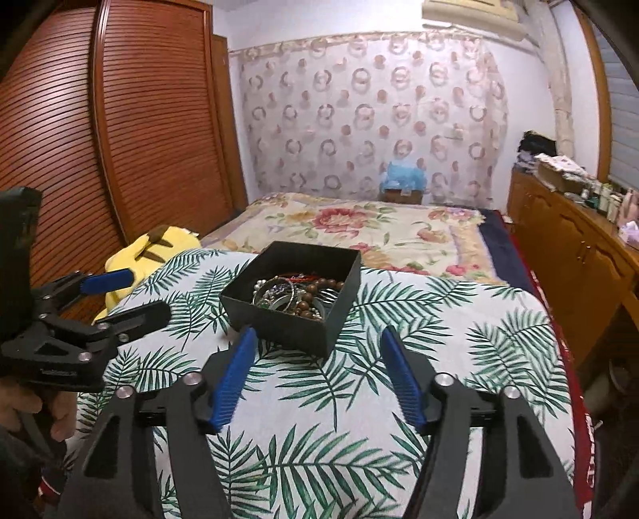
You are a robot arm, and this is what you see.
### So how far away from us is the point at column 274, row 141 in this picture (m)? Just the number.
2.026

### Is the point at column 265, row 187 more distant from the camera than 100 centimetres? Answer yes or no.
Yes

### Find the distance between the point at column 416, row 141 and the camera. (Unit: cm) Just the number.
169.9

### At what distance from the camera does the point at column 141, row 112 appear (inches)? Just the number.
26.0

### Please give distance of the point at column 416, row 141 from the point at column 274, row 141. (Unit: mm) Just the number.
1259

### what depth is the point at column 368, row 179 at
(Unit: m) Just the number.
2.003

